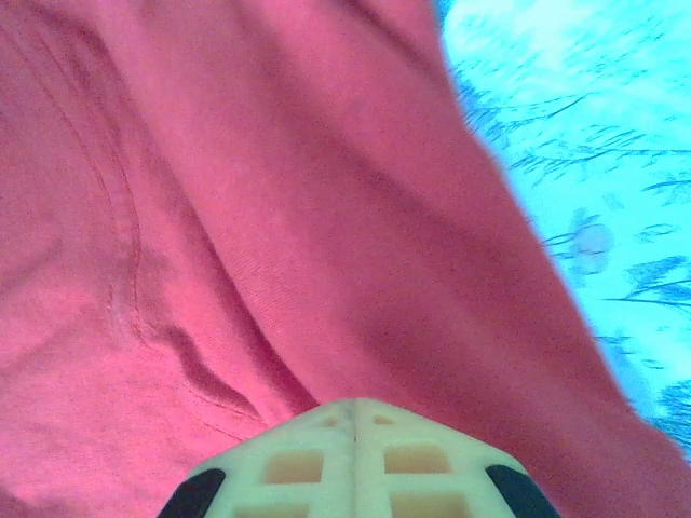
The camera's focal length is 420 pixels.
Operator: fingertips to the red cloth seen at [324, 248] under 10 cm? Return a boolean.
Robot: True
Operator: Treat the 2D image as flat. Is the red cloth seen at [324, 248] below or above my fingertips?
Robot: Above
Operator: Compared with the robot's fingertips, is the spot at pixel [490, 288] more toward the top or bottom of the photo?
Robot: Top
